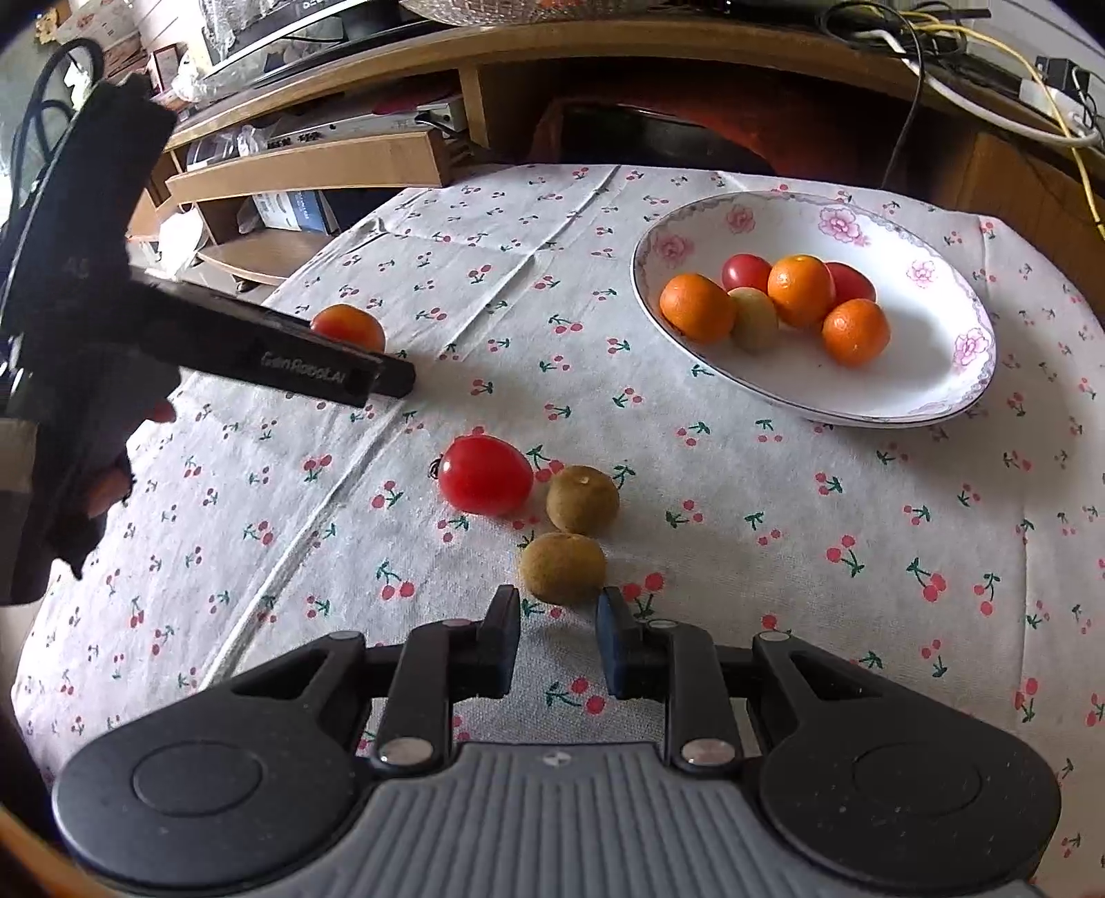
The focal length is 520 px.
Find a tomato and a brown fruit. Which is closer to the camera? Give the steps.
Tomato: at (485, 475), depth ≈ 18.4 cm
Brown fruit: at (563, 567), depth ≈ 14.5 cm
Compare the depths: 14.5 < 18.4
Closer: brown fruit
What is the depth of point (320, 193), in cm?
61.4
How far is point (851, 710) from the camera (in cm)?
5.9
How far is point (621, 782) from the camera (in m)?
0.05
